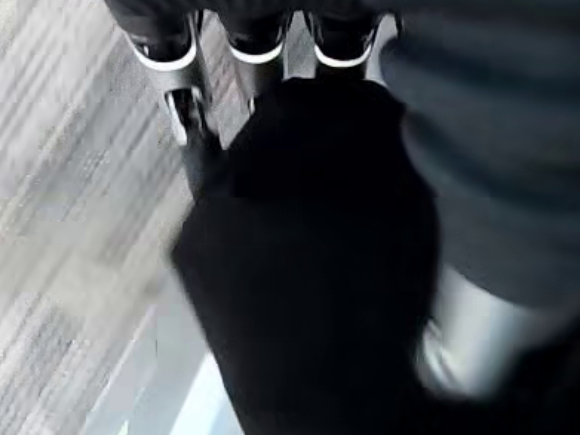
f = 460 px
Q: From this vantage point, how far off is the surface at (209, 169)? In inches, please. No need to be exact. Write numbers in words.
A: Five inches.
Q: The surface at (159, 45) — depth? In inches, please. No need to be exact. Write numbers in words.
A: Four inches.
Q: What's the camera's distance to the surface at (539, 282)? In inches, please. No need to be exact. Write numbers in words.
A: Three inches.
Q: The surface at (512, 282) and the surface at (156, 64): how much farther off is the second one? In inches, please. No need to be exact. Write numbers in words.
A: Two inches.
